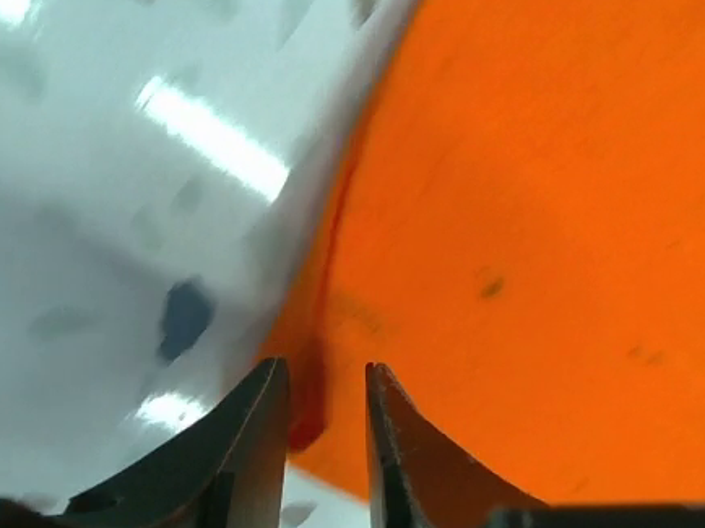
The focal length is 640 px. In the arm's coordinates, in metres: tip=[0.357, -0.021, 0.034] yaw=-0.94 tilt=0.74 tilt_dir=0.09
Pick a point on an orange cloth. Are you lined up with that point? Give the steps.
Orange cloth: pixel (603, 249)
Spot straight below the gripper: (289, 343)
Offset right in the image: about 0.110 m
Offset up in the image: about 0.017 m
Image right, in the arm's axes = (cos(yaw), sin(yaw)) = (cos(-0.94), sin(-0.94)) = (0.590, -0.808)
Image up, in the arm's axes = (-sin(yaw), cos(yaw)) = (0.808, 0.590)
Move = offset right * image right + offset up * image up = 0.110 * (0.590, -0.808) + 0.017 * (0.808, 0.590) = (0.079, -0.079) m
Target = tip + move = (0.357, -0.021) + (0.079, -0.079) = (0.436, -0.100) m
Distance to move = sqrt(0.079^2 + (-0.079)^2) = 0.112 m
Lined up (within 0.02 m)? 0.112 >= 0.02, so no
